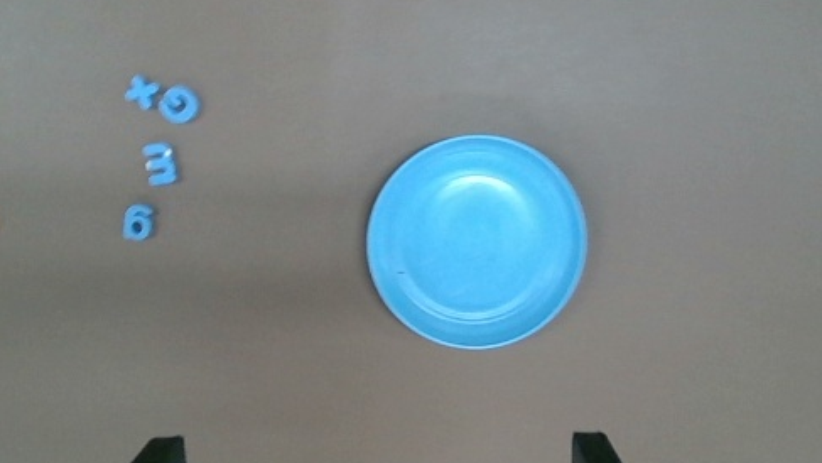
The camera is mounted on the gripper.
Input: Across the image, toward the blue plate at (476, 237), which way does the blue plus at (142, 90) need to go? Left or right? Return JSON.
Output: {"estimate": "right"}
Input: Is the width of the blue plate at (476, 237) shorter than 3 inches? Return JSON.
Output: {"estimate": false}
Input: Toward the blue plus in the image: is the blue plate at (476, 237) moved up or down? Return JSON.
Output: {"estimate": "up"}
